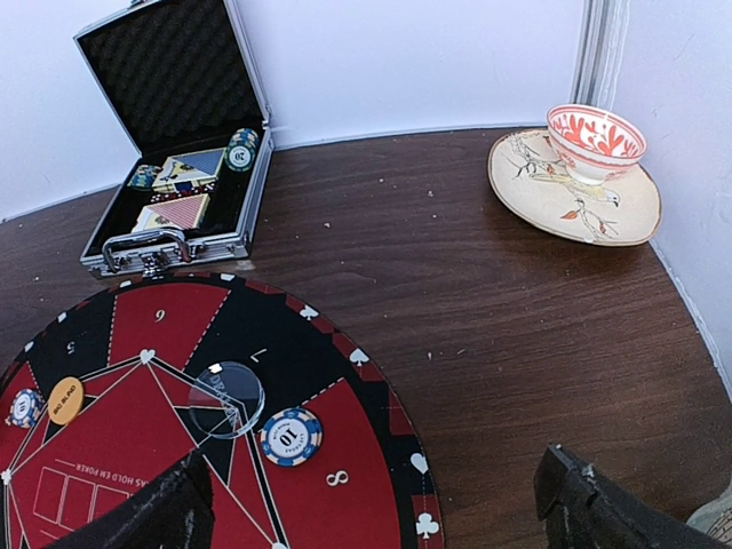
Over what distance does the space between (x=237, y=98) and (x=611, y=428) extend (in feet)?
1.694

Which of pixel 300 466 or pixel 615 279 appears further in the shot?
pixel 615 279

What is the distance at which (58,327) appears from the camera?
32.8cm

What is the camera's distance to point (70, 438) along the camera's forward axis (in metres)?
0.246

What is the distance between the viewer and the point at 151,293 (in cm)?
34.6

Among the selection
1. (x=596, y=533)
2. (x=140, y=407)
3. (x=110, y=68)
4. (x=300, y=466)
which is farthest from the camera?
(x=110, y=68)

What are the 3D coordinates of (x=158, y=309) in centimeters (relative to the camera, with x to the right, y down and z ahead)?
(-20.4, 3.6, 33.2)

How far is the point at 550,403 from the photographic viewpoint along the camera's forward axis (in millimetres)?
245

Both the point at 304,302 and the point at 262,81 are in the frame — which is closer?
the point at 304,302

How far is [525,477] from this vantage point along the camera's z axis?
21.4cm

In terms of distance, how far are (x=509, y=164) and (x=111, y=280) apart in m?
0.460

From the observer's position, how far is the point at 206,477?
9.0 centimetres

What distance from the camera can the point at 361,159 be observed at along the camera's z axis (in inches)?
17.93

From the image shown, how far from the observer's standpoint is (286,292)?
334 mm

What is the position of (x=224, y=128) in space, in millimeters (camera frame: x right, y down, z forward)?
(-195, -189, 466)

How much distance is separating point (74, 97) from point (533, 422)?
0.668m

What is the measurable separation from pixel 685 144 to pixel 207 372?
1.690 feet
